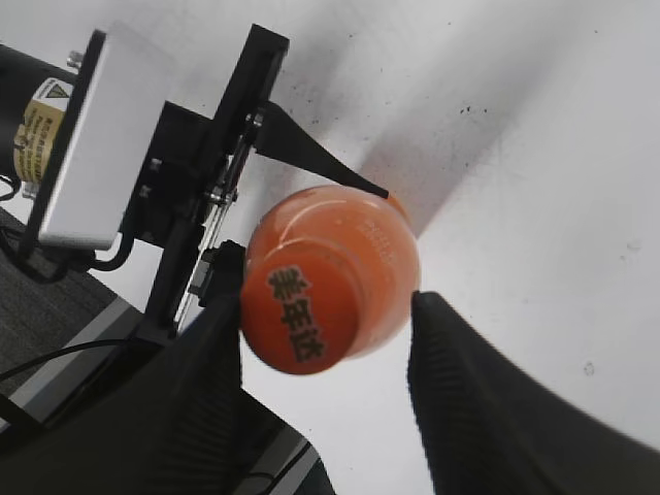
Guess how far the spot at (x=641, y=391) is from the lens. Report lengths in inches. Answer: 13.1 inches.
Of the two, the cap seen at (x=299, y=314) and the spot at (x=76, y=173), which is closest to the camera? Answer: The cap seen at (x=299, y=314).
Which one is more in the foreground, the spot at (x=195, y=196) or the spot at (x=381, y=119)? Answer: The spot at (x=195, y=196).
